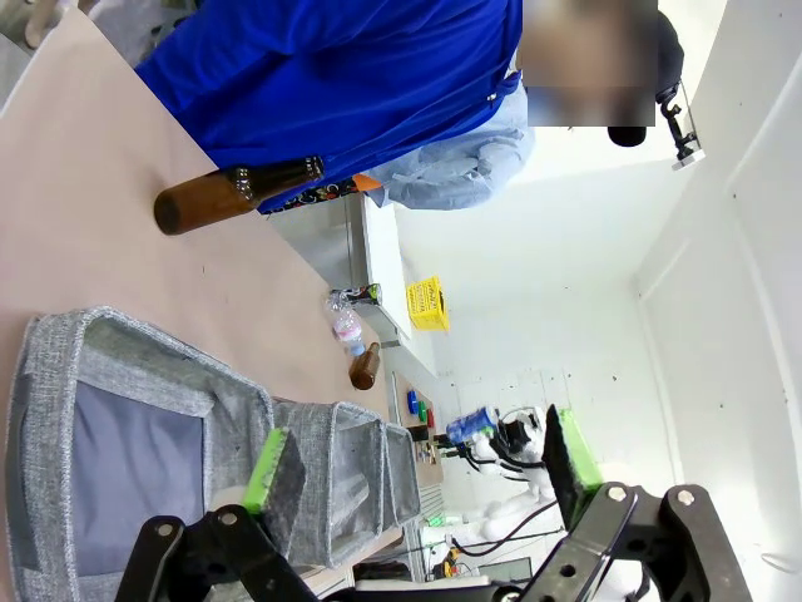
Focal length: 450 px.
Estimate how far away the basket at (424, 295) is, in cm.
251.6
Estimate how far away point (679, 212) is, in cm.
246.6
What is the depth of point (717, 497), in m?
2.421
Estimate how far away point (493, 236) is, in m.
2.887
